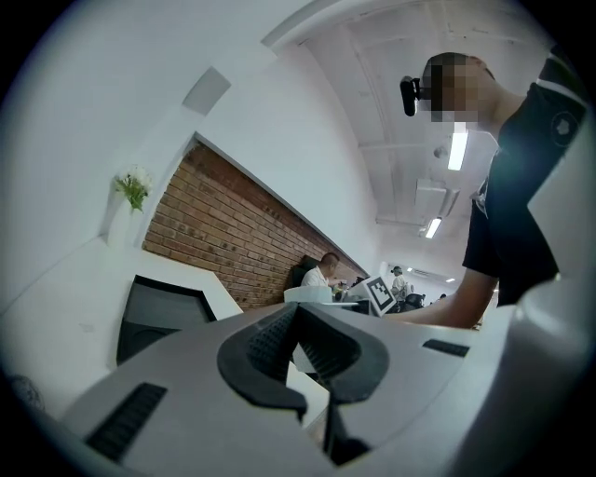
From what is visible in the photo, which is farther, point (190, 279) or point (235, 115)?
point (235, 115)

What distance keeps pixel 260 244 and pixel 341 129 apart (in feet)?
5.62

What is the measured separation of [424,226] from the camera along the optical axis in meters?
2.59

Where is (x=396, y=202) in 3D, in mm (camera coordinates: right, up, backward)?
(2304, 810, -2869)

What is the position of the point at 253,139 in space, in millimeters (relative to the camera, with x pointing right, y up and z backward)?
(-286, 636, -786)

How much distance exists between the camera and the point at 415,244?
3682 millimetres

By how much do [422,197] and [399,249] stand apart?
2659 millimetres

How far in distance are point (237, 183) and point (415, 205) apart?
283.2 cm

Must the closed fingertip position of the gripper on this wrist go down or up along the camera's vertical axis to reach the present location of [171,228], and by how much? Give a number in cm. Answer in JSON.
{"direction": "up", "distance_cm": 10.2}

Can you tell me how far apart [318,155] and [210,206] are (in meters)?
1.10

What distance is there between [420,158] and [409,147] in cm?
29.6

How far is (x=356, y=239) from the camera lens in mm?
2462

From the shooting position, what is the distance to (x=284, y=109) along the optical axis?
876mm

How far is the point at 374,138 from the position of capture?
66.70 inches

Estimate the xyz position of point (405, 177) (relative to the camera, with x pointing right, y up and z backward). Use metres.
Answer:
(2.067, 1.148, -2.205)

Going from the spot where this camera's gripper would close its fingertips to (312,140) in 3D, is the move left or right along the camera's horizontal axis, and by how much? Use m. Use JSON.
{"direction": "right", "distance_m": 0.129}

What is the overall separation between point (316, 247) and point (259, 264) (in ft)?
2.70

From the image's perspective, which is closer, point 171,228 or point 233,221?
point 171,228

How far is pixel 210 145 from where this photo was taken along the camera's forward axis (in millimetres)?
647

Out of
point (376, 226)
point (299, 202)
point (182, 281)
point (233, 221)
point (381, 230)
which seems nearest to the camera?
point (182, 281)

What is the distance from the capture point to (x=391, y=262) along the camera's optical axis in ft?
13.22

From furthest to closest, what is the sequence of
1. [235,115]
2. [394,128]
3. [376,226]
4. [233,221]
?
1. [376,226]
2. [394,128]
3. [233,221]
4. [235,115]

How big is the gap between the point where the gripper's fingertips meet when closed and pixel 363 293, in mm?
156

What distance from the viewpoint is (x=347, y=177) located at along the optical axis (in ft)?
5.92

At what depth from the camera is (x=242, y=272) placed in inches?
42.08

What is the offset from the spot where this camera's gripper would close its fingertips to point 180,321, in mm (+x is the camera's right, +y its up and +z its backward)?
(-289, -150, -138)

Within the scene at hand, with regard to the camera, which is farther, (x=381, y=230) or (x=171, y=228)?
(x=381, y=230)
